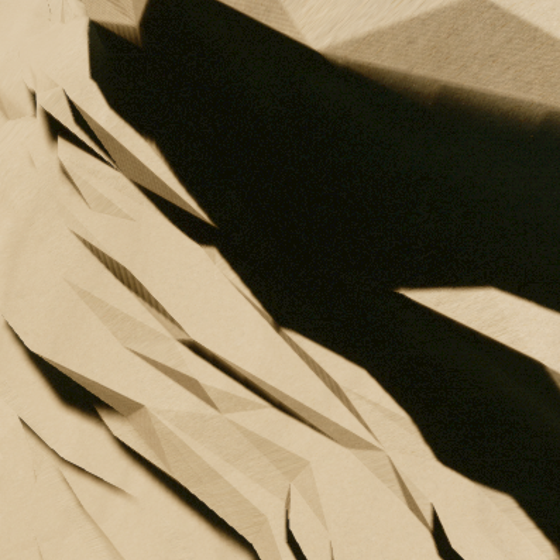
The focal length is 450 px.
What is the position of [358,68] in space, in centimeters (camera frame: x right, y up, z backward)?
(44, 117, -233)

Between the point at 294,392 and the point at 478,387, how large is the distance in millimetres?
1697

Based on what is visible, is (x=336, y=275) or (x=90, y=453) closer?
(x=336, y=275)

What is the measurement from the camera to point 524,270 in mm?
3018

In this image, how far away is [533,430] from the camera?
3898mm

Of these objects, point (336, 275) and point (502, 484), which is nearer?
point (336, 275)

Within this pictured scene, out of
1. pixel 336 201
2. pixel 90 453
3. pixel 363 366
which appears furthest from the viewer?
pixel 90 453

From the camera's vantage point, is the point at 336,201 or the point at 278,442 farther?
the point at 278,442

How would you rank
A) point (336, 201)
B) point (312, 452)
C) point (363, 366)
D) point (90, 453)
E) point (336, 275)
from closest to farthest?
point (336, 201) < point (336, 275) < point (363, 366) < point (312, 452) < point (90, 453)

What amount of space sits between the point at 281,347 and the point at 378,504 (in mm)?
1807

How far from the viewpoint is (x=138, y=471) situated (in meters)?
6.61

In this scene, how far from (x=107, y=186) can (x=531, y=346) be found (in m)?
4.35

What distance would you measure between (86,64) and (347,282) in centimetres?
369

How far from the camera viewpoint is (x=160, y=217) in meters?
4.94

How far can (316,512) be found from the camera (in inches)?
196

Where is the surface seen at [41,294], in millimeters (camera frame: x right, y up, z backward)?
(-2743, -122, -5315)

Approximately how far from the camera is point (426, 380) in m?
4.28

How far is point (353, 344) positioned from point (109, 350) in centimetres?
275

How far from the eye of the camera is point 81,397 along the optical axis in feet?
21.0

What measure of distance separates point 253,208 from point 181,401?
237 cm

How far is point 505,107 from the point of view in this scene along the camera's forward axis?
2.18 m

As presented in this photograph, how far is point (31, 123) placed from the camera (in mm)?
5675

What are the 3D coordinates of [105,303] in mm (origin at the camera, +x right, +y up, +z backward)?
(-1948, -227, -5155)
